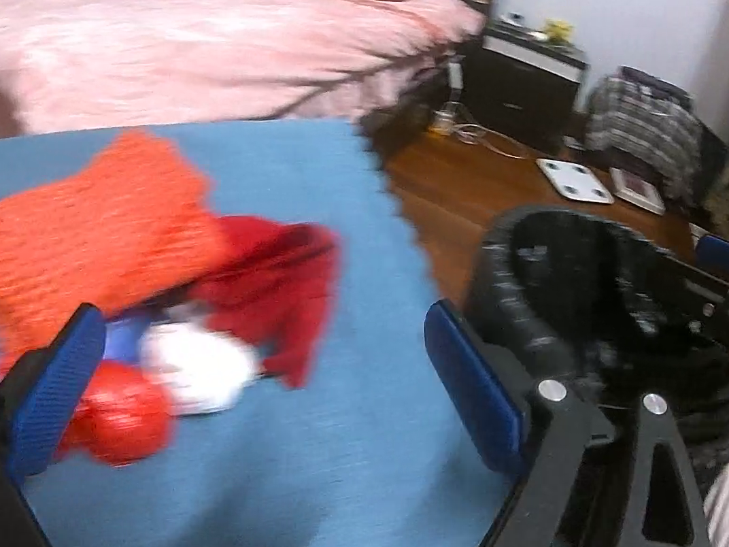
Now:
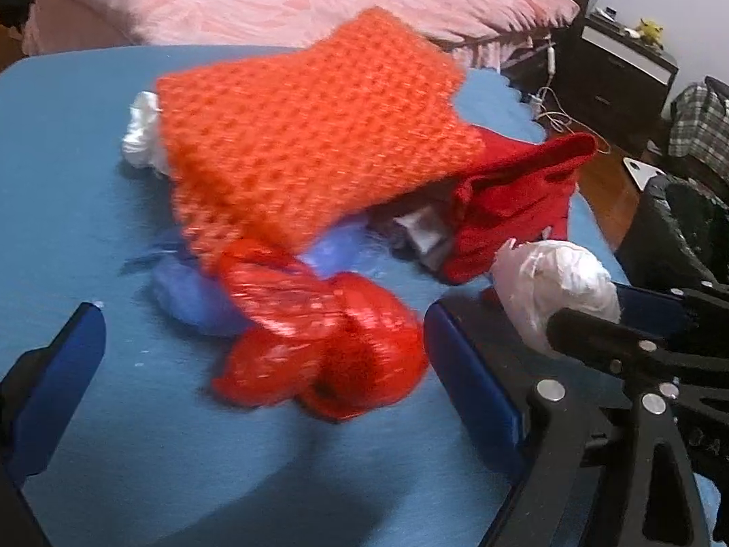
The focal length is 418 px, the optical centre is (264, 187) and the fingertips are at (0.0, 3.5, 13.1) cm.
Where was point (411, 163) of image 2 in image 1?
[155, 273]
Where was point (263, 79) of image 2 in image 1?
[43, 207]
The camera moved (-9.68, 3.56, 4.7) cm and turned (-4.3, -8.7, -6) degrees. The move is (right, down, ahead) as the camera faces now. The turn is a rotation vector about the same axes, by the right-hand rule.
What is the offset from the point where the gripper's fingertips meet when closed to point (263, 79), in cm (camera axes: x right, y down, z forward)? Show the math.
In image 1: (43, 207)
Lens distortion: too large to triangulate
Depth ≈ 17.7 cm
Right of the camera = (x − centre x) × depth / focal length = (263 − 264) × 17.7 / 418 = 0.0 cm
Down from the camera = (y − centre y) × depth / focal length = (79 − 187) × 17.7 / 418 = -4.6 cm
Offset = (right, down, depth) − fingertips = (0.0, -4.6, 17.7) − (0.0, 3.5, 13.1) = (0.0, -8.1, 4.6) cm
Between the fingers? no
